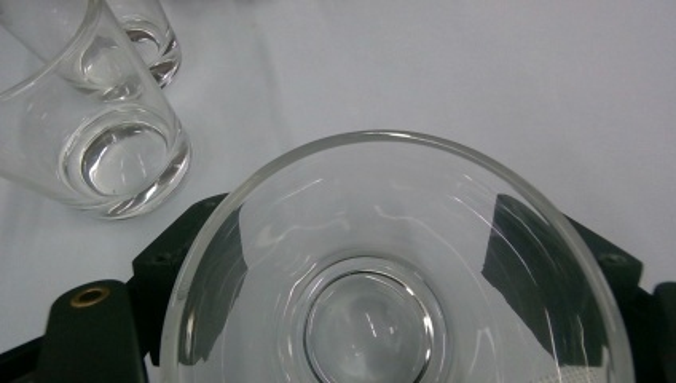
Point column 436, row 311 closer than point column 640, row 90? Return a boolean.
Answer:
True
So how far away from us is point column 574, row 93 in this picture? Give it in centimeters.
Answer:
18.4
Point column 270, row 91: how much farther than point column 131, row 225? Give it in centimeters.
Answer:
3.2
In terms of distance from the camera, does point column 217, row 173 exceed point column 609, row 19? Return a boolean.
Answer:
False
